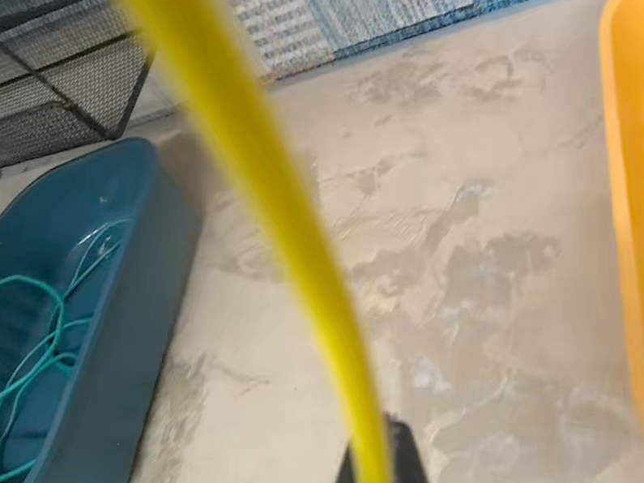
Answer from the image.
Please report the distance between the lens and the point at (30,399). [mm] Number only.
422
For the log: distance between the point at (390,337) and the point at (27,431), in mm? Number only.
263
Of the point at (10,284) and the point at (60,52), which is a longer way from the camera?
point at (60,52)
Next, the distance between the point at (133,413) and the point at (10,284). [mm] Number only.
178
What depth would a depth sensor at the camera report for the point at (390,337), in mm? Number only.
296
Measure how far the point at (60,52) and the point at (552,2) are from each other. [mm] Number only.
446
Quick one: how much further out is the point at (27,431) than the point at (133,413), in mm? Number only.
67
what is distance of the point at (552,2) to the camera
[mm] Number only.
351
